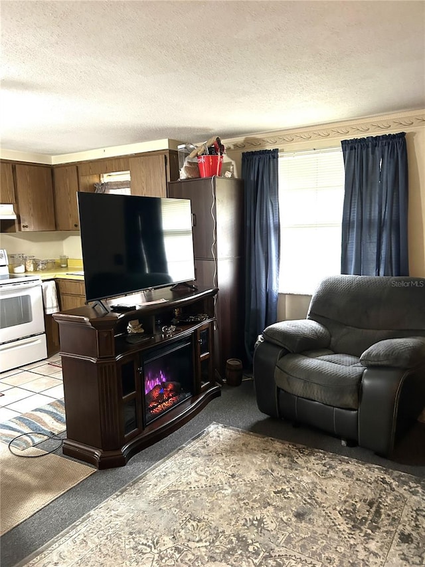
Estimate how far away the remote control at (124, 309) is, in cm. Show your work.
Edges: (110, 308), (136, 308)
Physical size across the line of sight ~ 16.8 cm
Size in the image = 136 - 110 = 26 px
Focal length ~ 440 px
Depth = focal length * physical size / size in the image = 440 * 16.8 / 26 = 284.3 cm
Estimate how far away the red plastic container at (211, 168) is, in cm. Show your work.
Edges: (198, 166), (222, 166)
Physical size across the line of sight ~ 21.6 cm
Size in the image = 222 - 198 = 24 px
Depth = focal length * physical size / size in the image = 440 * 21.6 / 24 = 396.0 cm
